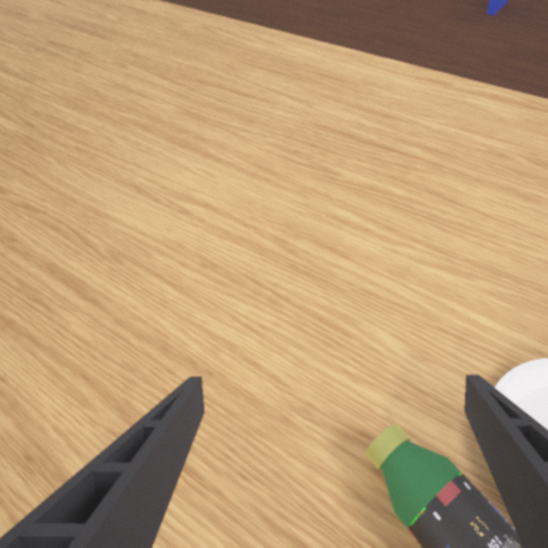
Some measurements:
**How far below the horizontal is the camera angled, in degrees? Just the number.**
50

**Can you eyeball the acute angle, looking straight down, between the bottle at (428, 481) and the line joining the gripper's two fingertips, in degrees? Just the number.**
52

